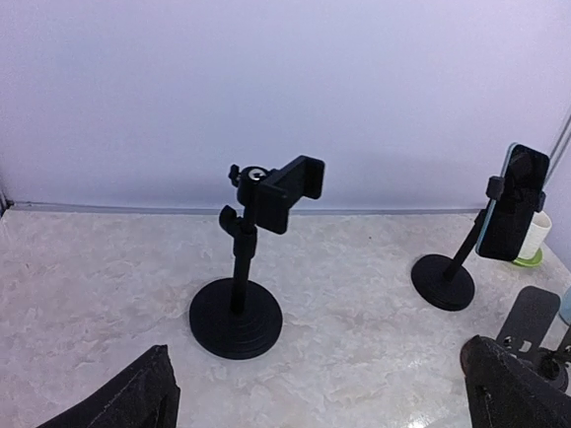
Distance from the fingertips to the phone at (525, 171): 380 mm.
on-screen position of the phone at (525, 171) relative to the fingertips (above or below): Above.
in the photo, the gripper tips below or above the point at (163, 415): Above.
